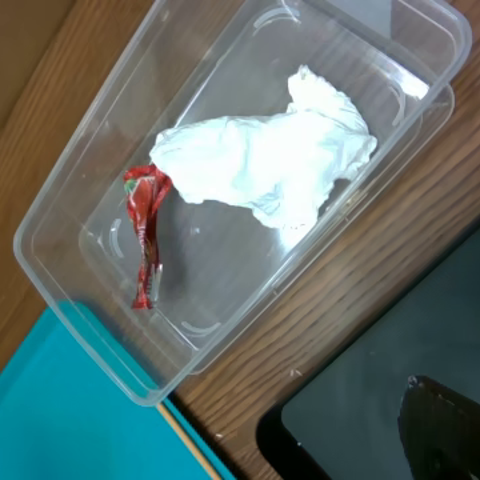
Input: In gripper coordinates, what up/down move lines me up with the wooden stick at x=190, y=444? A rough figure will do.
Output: Down: 28 centimeters
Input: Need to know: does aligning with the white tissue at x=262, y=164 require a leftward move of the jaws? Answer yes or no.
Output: No
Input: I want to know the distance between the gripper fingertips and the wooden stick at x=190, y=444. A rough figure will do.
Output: About 36 centimeters
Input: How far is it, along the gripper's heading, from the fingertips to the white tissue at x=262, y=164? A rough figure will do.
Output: About 26 centimeters
